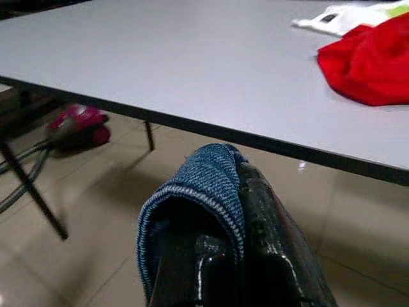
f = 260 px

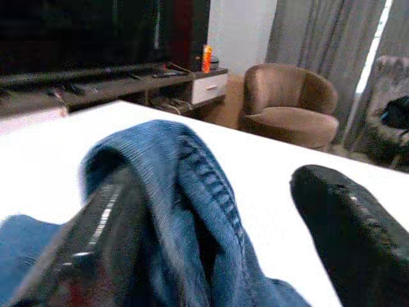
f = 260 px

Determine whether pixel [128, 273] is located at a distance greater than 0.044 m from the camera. yes
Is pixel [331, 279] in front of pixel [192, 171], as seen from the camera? yes
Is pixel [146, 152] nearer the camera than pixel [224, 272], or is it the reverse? pixel [146, 152]
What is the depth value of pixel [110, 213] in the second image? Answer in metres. 0.067 m
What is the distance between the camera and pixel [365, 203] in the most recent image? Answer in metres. 0.072 m
